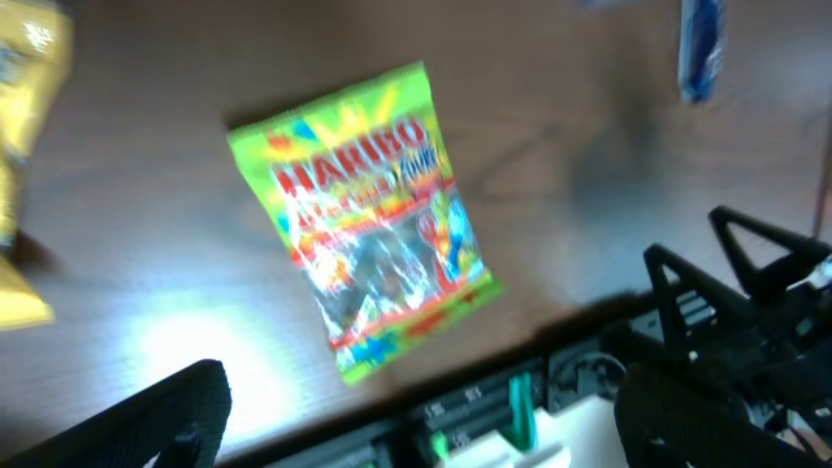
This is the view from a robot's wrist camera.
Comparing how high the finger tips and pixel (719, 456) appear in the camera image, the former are higher.
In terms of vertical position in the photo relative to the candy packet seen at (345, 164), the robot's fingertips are further down.
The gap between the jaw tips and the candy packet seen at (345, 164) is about 20 cm.
